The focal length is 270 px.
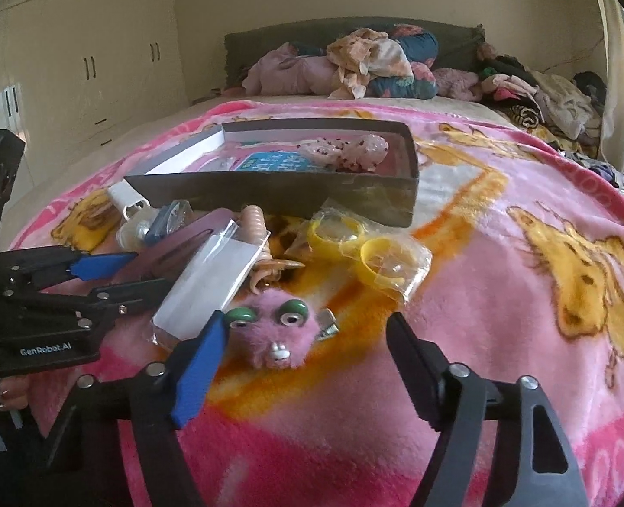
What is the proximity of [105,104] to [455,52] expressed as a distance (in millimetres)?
2835

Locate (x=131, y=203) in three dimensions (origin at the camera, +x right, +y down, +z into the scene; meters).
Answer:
(-0.160, -0.044, 0.194)

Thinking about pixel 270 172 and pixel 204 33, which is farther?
pixel 204 33

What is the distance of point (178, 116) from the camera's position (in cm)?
109.5

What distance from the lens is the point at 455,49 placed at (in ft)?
4.098

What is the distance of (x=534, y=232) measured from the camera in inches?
6.55

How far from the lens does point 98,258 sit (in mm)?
145

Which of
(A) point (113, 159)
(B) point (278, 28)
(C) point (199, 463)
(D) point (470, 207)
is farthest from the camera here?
(B) point (278, 28)

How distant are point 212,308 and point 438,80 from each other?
5.631 feet

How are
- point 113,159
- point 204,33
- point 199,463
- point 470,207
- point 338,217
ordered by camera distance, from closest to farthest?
point 199,463
point 338,217
point 470,207
point 113,159
point 204,33

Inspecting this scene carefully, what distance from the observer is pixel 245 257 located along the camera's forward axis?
147mm

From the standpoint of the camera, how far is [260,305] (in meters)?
0.112

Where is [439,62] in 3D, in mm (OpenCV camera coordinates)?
(900, -1326, 1335)

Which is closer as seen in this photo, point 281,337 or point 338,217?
point 281,337

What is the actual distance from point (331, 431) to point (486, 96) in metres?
1.834

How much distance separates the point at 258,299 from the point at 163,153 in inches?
11.35

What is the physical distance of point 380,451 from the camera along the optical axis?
0.264 feet

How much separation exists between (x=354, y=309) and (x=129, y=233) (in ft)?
0.549

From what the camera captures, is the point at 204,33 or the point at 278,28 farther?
the point at 204,33

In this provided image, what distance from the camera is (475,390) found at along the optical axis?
58mm

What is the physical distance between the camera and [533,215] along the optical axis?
191 millimetres

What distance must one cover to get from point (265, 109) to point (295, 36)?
163.3 cm

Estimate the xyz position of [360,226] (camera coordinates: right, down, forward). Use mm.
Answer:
(31, -17, 164)
